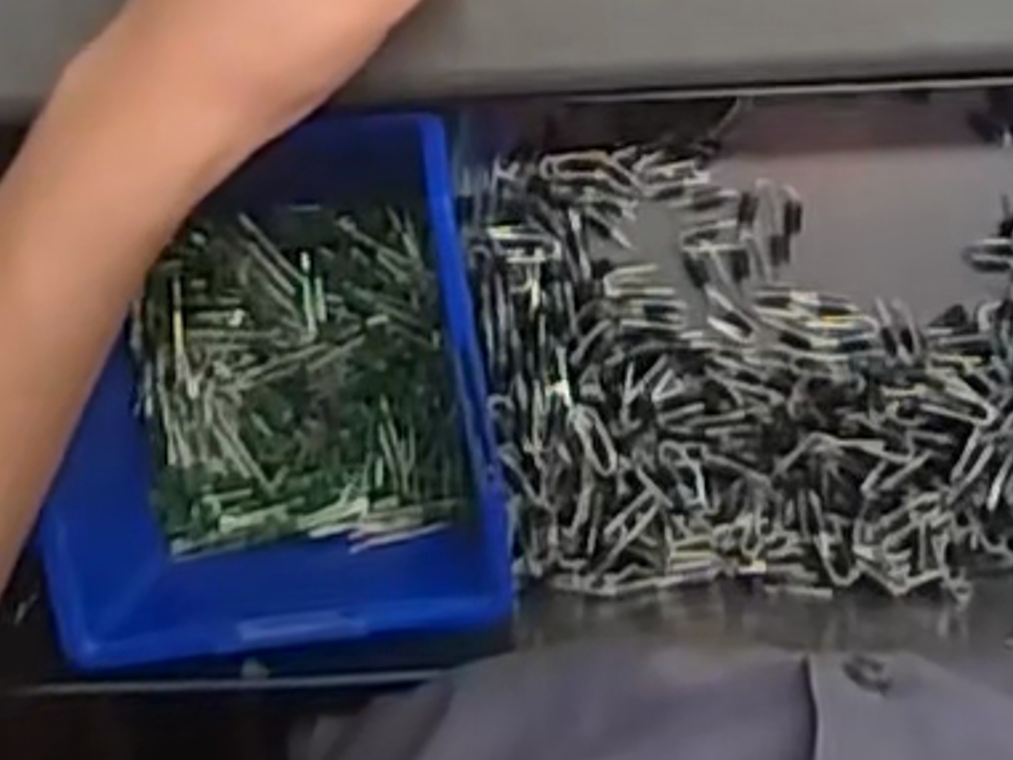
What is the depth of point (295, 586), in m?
0.390
